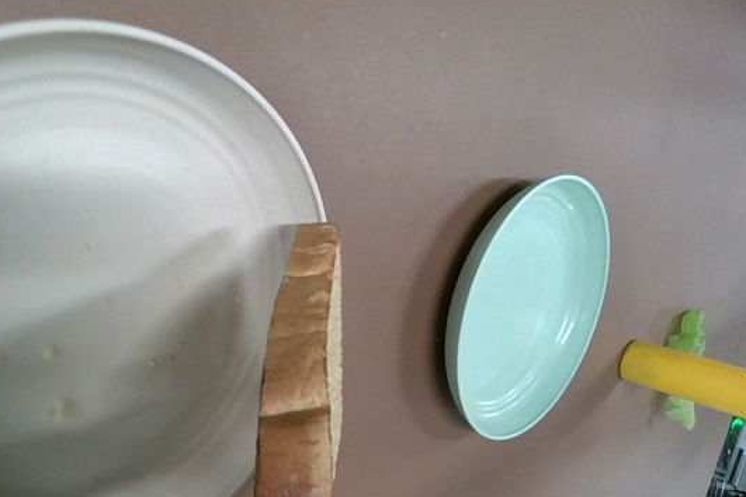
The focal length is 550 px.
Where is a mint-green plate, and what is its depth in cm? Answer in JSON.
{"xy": [531, 308], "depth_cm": 43.8}
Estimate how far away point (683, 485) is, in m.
1.041
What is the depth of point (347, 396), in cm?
33.0
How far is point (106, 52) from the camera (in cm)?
15.3
